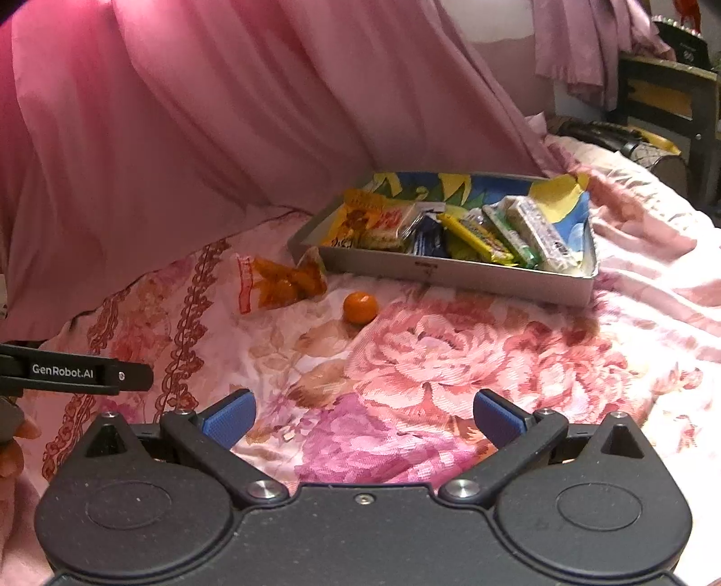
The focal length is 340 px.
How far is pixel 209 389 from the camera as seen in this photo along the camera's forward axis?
0.286 m

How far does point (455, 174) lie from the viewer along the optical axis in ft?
1.608

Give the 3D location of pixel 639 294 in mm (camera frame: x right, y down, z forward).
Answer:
(296, -19, 272)

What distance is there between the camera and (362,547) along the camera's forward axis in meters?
0.043

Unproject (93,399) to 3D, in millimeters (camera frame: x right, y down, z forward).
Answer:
(-317, 103, 292)

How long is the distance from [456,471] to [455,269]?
18.5 cm

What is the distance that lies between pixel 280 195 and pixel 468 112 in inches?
14.71

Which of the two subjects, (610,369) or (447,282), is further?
(447,282)

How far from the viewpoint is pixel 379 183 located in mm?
551

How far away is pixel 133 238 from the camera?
1.713 feet

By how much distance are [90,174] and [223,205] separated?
29.1cm

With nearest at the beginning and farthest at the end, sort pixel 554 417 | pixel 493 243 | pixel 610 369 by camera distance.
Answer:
1. pixel 554 417
2. pixel 610 369
3. pixel 493 243

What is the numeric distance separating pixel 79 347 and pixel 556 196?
0.732 metres

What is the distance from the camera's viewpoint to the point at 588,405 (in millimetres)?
208

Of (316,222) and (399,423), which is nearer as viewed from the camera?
(399,423)

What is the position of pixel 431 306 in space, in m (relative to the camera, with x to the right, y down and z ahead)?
(0.066, -0.005, 0.322)

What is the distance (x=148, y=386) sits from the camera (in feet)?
0.613

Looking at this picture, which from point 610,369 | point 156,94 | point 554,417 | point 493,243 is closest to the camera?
point 554,417

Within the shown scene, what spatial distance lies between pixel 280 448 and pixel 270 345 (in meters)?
0.111

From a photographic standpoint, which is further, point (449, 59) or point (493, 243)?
point (449, 59)

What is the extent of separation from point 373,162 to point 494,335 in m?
0.440

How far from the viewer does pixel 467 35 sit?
1.711 ft

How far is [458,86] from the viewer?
1.527 ft
